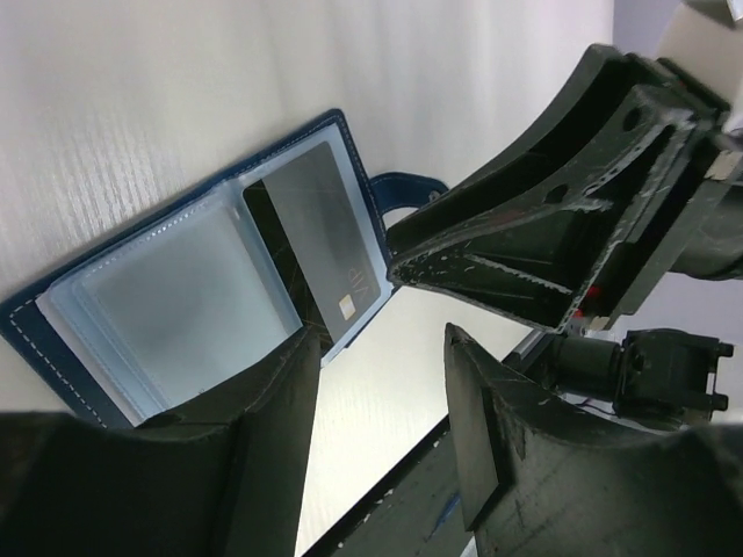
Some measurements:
Left/right offset of the card holder at <272, 248> with respect to the end effector?
left: 44 millimetres

